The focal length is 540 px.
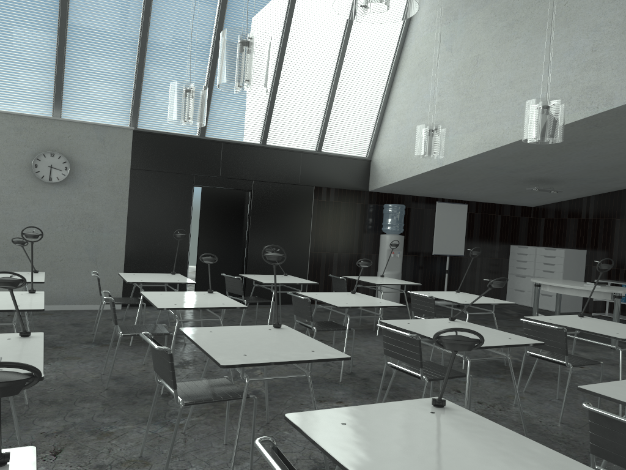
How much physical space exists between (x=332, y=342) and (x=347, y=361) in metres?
0.84

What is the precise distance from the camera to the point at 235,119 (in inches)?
326

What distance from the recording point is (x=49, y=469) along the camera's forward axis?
280 centimetres

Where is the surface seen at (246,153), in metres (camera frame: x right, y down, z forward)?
(-1.04, -1.27, 8.48)

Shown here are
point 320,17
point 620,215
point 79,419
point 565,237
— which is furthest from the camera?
point 565,237

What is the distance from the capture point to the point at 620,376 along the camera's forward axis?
3986mm

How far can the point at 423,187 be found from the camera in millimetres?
9237

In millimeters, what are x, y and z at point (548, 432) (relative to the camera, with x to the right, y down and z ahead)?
(1631, 1364, 3751)

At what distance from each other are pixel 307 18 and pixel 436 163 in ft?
9.61

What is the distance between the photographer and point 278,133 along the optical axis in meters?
8.65

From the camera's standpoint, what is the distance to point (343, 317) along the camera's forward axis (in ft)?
26.3

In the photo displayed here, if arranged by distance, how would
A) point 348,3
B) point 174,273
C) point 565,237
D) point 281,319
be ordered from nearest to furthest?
point 348,3, point 174,273, point 281,319, point 565,237

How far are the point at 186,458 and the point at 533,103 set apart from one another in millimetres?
4189

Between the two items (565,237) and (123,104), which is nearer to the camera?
(123,104)

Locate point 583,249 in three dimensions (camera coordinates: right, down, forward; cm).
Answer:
(508, 28, 1018)

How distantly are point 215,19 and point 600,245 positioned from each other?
7685 mm

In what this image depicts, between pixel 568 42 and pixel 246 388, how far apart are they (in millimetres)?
5455

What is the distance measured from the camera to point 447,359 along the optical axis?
5718 mm

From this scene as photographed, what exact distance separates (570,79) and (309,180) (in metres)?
4.24

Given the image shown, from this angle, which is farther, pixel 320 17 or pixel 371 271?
pixel 371 271

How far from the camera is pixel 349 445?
66.5 inches

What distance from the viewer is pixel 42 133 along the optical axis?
704 cm
